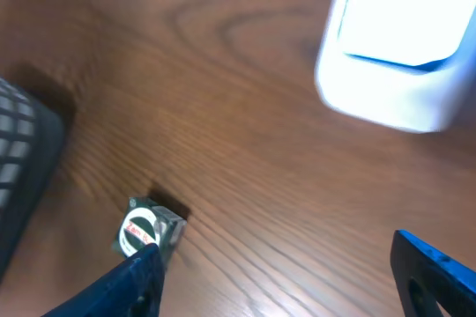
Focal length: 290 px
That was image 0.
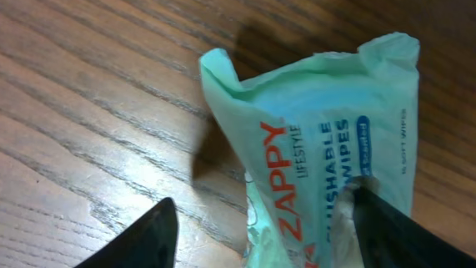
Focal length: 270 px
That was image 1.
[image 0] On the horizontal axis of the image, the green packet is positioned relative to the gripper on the left.
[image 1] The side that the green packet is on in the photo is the right.
